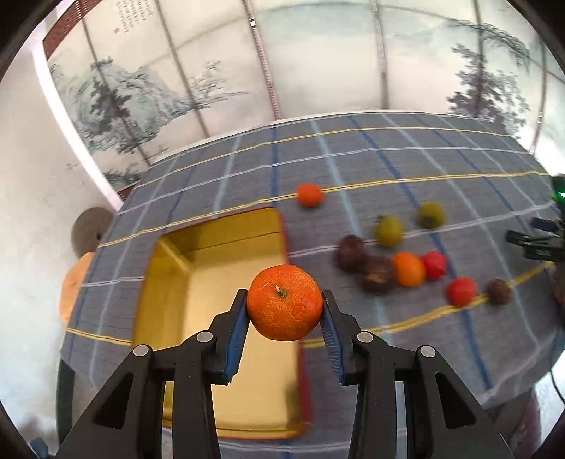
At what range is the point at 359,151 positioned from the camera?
0.376 meters

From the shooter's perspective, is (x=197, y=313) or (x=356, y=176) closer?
(x=197, y=313)

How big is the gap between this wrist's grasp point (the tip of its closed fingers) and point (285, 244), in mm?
102

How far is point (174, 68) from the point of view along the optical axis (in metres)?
0.759

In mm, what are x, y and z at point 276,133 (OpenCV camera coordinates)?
(-17, -266, 501)

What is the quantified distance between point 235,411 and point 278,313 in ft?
0.504

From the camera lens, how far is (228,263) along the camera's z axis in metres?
0.271

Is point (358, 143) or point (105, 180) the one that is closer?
point (358, 143)

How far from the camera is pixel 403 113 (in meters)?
0.478

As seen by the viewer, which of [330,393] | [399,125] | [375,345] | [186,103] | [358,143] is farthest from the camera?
[186,103]

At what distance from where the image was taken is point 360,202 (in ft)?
0.953

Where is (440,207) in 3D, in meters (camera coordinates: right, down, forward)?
(0.194, -0.039, 0.215)

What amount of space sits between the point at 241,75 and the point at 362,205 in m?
0.858

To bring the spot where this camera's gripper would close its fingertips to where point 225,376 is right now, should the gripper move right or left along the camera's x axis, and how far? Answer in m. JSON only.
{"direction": "left", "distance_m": 0.019}

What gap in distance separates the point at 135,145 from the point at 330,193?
1.409 meters

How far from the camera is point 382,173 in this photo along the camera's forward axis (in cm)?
32.3

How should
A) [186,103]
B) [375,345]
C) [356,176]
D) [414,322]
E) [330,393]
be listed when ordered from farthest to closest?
[186,103]
[356,176]
[414,322]
[330,393]
[375,345]

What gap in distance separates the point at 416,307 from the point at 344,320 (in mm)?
150

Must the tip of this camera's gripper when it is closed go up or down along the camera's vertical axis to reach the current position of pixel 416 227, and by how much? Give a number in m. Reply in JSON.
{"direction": "up", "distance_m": 0.050}

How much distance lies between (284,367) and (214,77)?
3.665 ft

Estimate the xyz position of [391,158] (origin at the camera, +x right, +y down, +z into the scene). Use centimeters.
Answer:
(19.8, -14.8, 34.4)

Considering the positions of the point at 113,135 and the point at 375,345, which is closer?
the point at 375,345

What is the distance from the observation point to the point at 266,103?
822 mm

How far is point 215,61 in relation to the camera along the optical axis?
2.298 ft

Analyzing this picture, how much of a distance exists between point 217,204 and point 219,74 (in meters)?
0.826

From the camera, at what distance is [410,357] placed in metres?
0.063

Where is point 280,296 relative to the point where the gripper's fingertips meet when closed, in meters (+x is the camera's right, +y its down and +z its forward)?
(-0.001, -0.009, -0.034)
